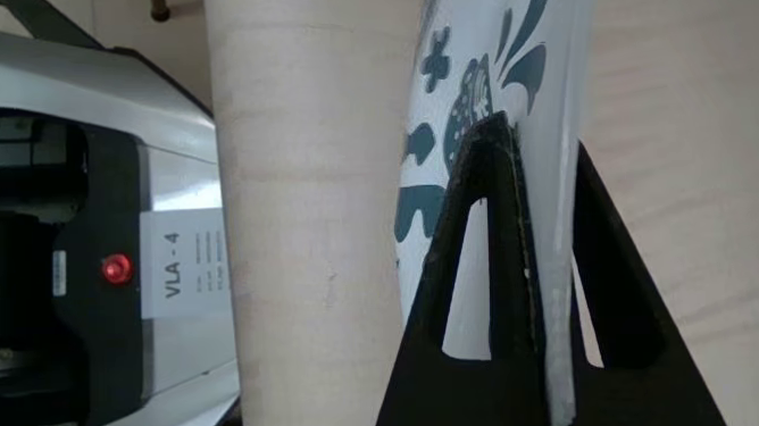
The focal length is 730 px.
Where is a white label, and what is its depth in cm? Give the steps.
Position in the image: (182, 236)
Opposite edges: (179, 210), (186, 315)
Span in the image = √((186 - 179)² + (315 - 210)²) = 105 px
Actual span ≈ 10.7 cm
Depth = focal length × actual span / span in the image = 730 × 10.7 / 105 = 74.4 cm
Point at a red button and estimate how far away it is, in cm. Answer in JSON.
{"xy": [116, 270], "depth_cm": 71.8}
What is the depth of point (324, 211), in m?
0.234
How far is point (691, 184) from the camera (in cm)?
27.2
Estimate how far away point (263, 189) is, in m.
0.235
